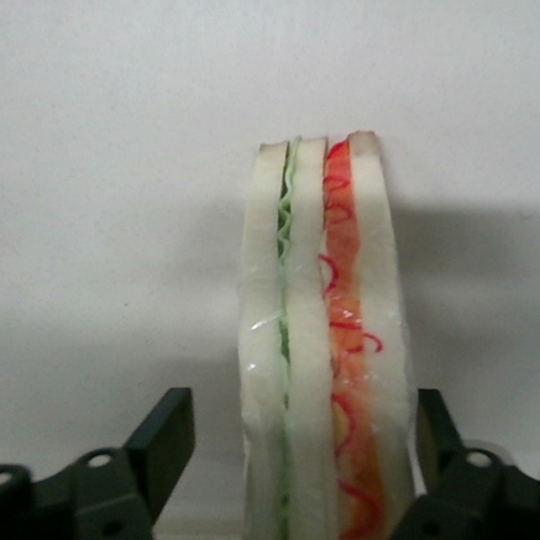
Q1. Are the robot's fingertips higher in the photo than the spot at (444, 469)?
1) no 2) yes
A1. 2) yes

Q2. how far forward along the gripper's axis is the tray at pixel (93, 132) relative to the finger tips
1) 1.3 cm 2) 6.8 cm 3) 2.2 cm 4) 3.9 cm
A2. 4) 3.9 cm

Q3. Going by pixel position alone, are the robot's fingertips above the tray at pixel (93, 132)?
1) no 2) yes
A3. 1) no

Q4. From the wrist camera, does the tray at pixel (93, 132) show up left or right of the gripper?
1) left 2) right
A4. 1) left

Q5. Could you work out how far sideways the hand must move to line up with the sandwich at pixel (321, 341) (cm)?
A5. Right: 0.6 cm

